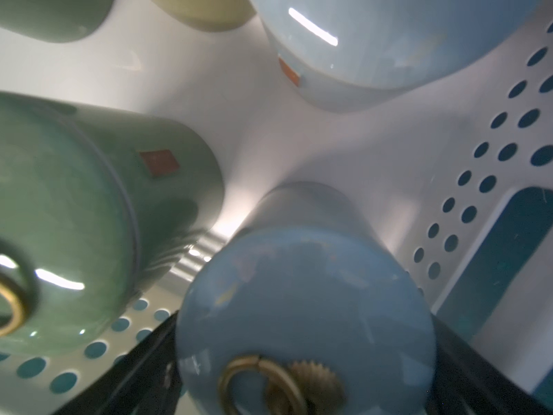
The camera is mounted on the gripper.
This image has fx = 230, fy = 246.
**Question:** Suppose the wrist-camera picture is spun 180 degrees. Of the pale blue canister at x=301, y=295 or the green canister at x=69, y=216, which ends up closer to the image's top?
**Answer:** The pale blue canister

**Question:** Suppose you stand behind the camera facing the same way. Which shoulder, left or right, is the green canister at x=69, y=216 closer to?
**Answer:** Left

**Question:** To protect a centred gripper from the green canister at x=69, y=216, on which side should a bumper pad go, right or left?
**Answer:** Left

